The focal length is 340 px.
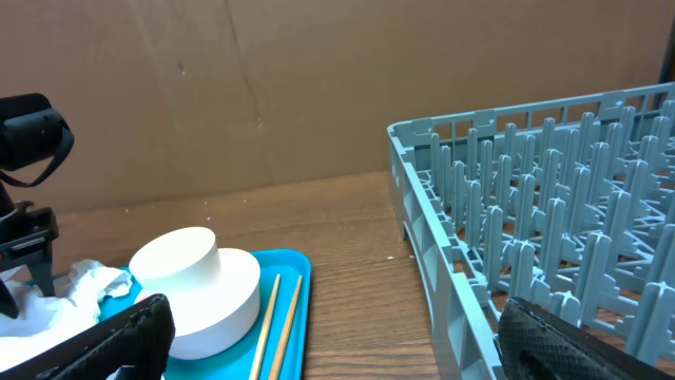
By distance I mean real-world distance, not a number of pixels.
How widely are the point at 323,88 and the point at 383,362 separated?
0.425 meters

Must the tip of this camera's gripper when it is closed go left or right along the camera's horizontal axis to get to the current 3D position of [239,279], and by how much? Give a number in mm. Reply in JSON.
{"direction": "left", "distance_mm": 89}

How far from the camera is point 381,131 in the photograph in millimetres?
599

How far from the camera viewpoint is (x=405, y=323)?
313mm

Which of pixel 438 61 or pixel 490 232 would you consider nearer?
pixel 490 232

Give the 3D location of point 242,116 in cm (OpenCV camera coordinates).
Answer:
(-15.9, -12.4, 58.9)

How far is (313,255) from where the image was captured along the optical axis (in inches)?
16.91

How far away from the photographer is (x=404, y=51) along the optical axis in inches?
21.27

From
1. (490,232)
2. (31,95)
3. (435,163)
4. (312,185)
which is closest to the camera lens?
(490,232)

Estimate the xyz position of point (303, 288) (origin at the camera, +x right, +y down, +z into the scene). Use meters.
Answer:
(-0.034, 0.108, 0.368)

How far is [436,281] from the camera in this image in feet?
0.842

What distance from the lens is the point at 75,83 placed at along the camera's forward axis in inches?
22.32

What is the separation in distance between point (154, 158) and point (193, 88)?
6.25 inches

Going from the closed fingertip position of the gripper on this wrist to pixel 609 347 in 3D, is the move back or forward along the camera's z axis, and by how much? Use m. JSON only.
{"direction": "back", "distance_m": 0.030}

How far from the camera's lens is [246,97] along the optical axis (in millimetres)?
574

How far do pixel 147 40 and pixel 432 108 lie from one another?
0.475 m

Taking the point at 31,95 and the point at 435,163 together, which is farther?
the point at 435,163

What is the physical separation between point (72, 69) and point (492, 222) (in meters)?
0.664

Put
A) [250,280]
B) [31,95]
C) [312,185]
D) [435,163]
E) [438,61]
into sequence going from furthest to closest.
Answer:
[312,185] > [438,61] > [435,163] > [31,95] > [250,280]

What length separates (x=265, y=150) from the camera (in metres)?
0.616

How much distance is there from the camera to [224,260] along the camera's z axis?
343 millimetres

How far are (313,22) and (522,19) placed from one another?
0.320 meters

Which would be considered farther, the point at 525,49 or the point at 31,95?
the point at 525,49

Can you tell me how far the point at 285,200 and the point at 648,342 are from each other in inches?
18.63

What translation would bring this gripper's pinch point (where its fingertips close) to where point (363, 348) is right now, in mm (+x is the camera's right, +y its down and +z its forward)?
(25, 104, 201)

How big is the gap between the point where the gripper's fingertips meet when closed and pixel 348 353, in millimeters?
227

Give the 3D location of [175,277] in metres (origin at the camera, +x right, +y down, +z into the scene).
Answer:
(-0.133, 0.074, 0.285)
